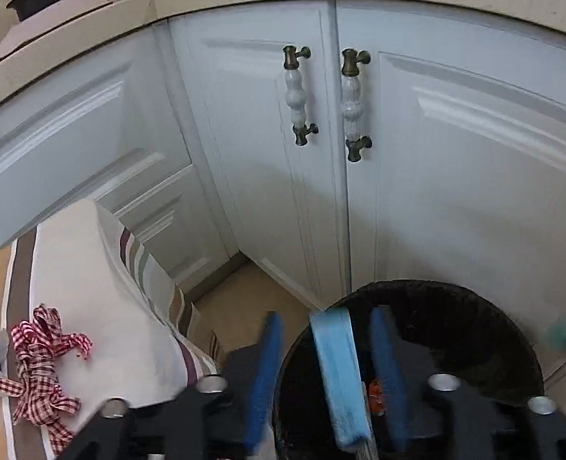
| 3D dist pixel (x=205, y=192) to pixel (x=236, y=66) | 38.9 centimeters |
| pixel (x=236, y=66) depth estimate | 43.8 centimeters |
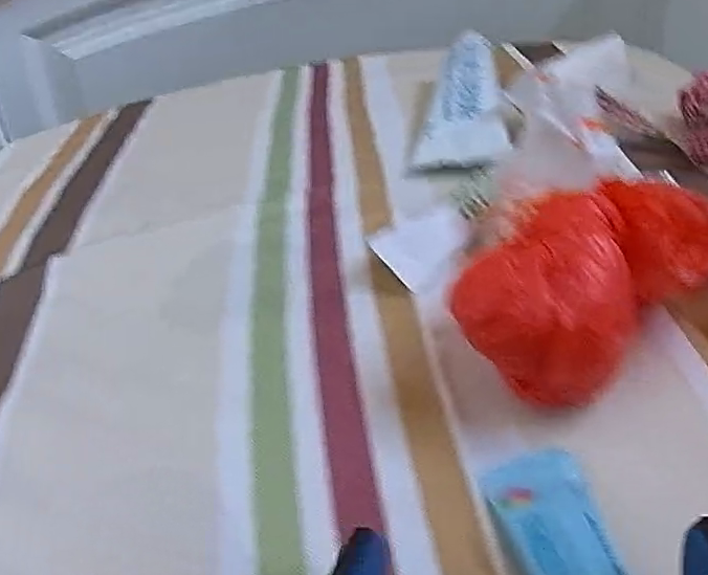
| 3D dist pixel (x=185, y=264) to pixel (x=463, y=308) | 13.7 centimeters |
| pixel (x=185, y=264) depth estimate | 24.9 centimeters |
